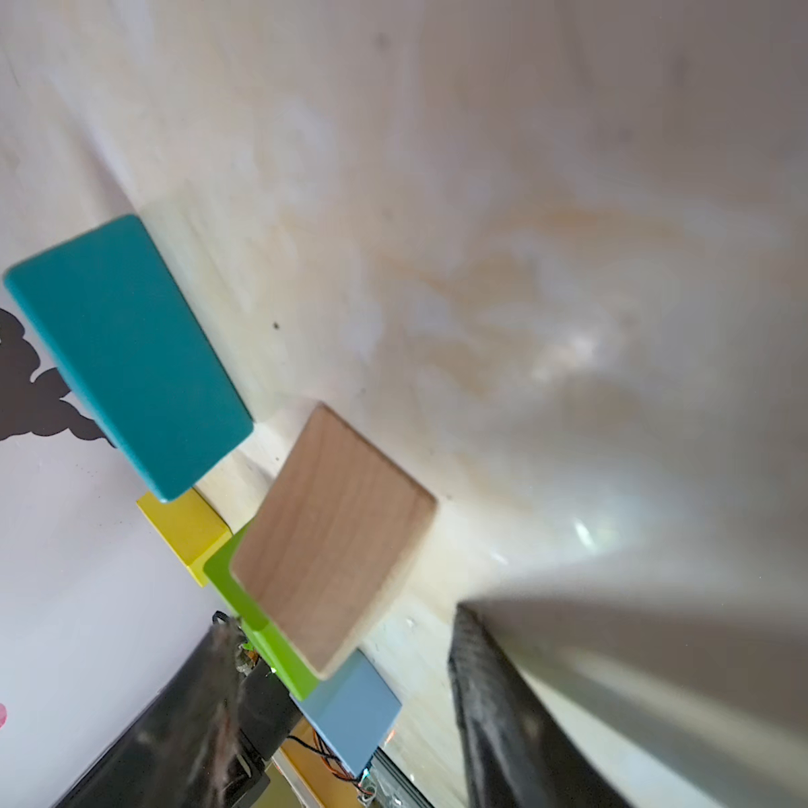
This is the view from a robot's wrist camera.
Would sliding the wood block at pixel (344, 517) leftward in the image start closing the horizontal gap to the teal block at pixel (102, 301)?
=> yes
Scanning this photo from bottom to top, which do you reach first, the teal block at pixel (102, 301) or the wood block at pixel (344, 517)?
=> the wood block
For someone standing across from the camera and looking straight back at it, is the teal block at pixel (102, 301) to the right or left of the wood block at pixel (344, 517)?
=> right
